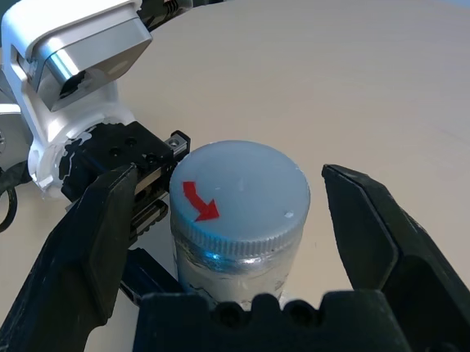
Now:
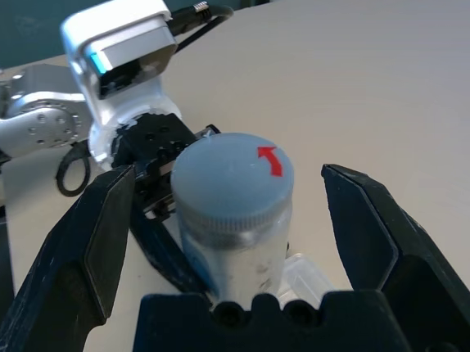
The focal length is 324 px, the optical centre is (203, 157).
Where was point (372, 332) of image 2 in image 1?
on the gripper
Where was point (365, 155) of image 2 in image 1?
[335, 160]
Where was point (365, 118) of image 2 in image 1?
[331, 120]
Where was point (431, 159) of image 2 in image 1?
[398, 161]
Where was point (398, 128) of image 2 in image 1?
[363, 131]
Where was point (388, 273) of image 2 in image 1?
on the gripper
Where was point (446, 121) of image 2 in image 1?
[407, 123]
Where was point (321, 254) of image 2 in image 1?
[301, 271]
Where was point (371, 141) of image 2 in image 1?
[339, 144]
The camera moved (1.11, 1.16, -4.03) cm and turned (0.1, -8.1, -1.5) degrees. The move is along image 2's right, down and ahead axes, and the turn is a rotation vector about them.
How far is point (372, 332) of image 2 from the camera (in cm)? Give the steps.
Same point in image 1: it moves with the camera, so can't triangulate
Depth by eye ≈ 5.5 cm
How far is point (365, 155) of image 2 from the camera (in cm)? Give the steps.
Same point in image 1: (335, 160)
Lens distortion: small
Without the rotation = (335, 160) rotated by (-0.1, 8.1, 1.5) degrees = (392, 165)
Disparity in x = 392 - 365 = 27 px
Pixels from centre = 392 - 203 = 189 px
Depth = (focal length × move right - pixels from centre × move ahead) / disparity = (324 × 1.11 - 189 × (-4.03)) / 27 = (359.64 - (-761.67)) / 27 = 1121.31 / 27 = 41.5 cm
